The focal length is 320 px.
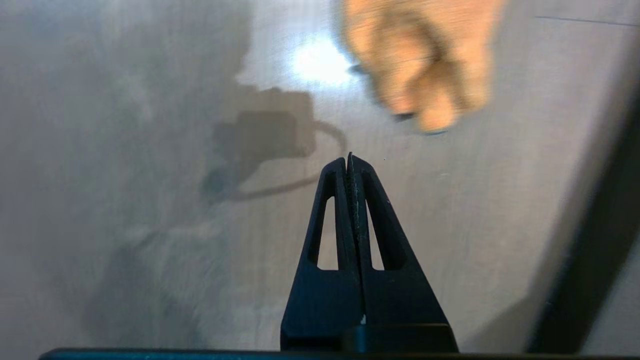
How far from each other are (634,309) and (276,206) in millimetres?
352

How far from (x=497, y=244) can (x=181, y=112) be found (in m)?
0.360

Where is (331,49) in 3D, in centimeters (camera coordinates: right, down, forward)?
(1.0, -10.8, 26.9)

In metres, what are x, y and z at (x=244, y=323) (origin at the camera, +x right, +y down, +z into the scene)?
(-0.083, 0.162, 0.359)

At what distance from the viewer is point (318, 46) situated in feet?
0.875

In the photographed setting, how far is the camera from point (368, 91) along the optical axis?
0.937 ft

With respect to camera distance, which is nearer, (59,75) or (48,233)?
(59,75)

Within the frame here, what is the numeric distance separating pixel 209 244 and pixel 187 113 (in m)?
0.129

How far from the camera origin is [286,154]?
11.62 inches

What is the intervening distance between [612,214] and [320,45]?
0.336 m

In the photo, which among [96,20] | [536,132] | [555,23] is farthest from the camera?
[536,132]

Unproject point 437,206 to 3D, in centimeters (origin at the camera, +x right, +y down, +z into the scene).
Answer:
(12.6, 2.9, 34.0)

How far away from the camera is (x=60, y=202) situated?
28.0cm

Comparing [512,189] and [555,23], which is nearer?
[555,23]

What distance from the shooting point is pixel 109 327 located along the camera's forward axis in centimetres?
33.4

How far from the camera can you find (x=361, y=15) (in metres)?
0.242

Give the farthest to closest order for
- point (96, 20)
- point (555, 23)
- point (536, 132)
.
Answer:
point (536, 132), point (555, 23), point (96, 20)

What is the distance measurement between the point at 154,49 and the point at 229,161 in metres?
0.105

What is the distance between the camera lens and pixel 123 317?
33.2 centimetres

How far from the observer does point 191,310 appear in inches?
13.44

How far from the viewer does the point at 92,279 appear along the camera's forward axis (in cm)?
31.1

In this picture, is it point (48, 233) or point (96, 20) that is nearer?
point (96, 20)

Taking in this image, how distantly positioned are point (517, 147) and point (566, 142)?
5.0cm
